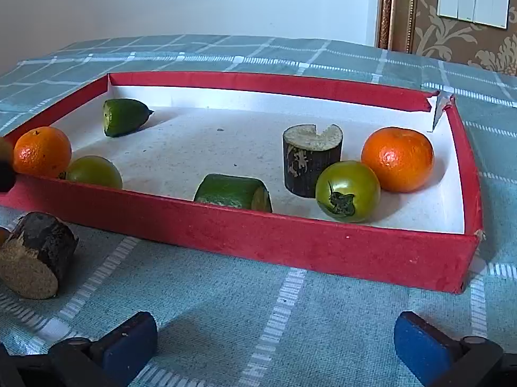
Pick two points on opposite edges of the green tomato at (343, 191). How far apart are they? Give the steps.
Actual size ≈ 3.3 cm
Endpoints: (315, 191), (380, 191)
Apparent size = 380 - 315 = 65 px
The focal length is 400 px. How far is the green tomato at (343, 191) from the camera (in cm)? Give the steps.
Distance from the camera = focal length · actual size / apparent size = 400 · 3.3 / 65 = 20.3 cm
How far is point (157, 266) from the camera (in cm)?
18.9
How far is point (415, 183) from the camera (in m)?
0.227
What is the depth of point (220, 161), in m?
0.267
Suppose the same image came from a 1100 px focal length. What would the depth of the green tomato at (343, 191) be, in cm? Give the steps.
Distance from the camera = focal length · actual size / apparent size = 1100 · 3.3 / 65 = 55.8 cm
